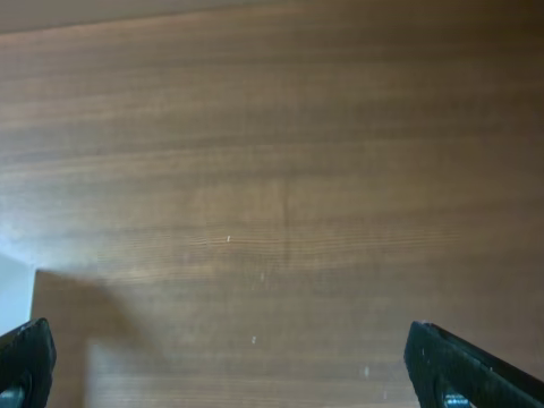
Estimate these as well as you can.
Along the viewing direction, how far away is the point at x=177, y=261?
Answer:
Around 35.8cm.
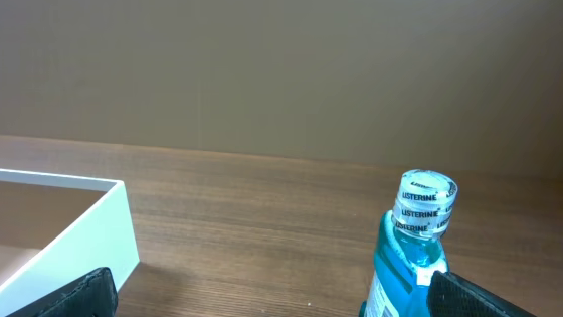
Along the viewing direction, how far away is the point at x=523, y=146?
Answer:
Around 57.9cm.
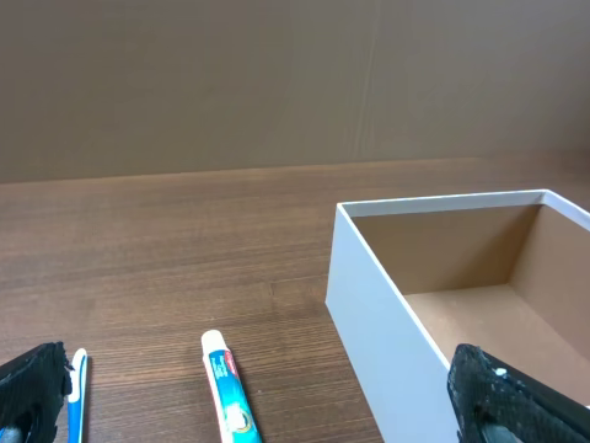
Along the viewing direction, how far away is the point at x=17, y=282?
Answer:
Around 36.3cm.
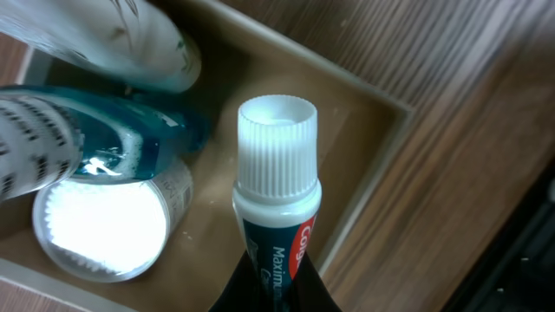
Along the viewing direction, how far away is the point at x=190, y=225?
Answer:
Around 26.2cm.
